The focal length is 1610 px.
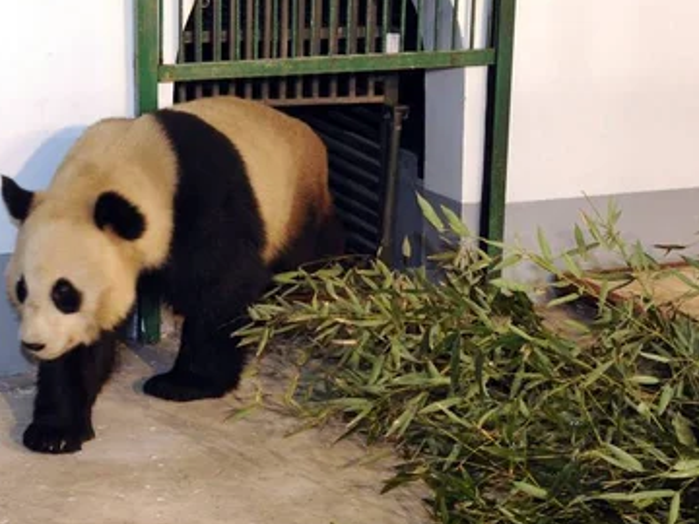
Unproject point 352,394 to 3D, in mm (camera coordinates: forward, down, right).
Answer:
(4762, 395, 9)

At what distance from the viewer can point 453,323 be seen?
182 inches

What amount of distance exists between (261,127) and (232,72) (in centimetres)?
24

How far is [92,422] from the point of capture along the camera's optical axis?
480 centimetres

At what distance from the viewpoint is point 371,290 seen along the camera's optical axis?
17.3 feet

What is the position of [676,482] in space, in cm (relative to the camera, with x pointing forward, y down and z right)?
(393, 54, 80)

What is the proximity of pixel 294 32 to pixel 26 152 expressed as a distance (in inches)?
38.8

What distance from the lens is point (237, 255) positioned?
16.0 ft

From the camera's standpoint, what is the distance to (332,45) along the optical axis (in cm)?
543

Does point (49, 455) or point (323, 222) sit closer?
point (49, 455)

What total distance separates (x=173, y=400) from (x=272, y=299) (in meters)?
0.51

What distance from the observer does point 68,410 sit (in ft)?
15.3

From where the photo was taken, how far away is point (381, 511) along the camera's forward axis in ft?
13.9

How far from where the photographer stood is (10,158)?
507 centimetres

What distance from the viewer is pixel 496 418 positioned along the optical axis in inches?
167

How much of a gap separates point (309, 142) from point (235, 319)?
2.58ft

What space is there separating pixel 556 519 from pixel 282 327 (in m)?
1.69

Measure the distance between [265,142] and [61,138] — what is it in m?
0.65

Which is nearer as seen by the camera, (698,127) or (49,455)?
(49,455)

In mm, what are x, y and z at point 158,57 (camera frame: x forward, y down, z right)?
(5135, -652, -608)

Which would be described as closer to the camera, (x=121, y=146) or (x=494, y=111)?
(x=121, y=146)
